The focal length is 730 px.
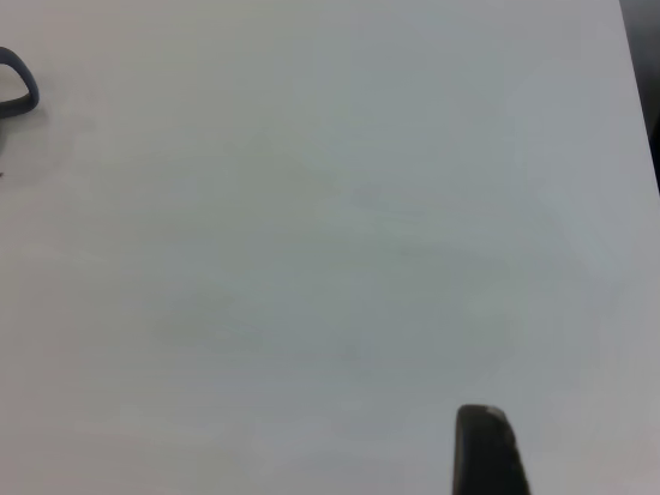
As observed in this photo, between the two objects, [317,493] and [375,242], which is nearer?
[317,493]

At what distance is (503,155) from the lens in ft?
1.89

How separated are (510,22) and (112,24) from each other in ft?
1.13

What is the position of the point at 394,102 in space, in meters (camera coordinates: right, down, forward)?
(0.053, -0.119, 0.599)

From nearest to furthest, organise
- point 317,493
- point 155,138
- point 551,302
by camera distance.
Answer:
point 317,493 → point 551,302 → point 155,138

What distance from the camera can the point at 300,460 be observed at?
17.54 inches

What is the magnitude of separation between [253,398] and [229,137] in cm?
21.3

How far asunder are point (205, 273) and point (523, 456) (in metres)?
0.24

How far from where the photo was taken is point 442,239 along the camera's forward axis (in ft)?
1.75

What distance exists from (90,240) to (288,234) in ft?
0.45

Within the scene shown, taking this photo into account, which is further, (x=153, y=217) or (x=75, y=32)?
(x=75, y=32)

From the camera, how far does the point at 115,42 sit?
2.019ft

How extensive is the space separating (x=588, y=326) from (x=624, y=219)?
0.326 ft

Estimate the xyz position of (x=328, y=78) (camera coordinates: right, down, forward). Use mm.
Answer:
(-1, -141, 608)

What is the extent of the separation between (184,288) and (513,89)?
319 mm

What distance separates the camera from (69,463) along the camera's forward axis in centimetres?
44.0

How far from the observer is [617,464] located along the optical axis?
454 mm

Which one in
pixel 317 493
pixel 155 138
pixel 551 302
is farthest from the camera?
pixel 155 138

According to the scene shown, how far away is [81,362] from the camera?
0.47m

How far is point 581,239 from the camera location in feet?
1.76

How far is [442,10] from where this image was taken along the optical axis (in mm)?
658

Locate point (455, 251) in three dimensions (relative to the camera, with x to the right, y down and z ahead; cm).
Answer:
(9.1, 0.3, 52.8)

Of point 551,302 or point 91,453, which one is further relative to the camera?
point 551,302
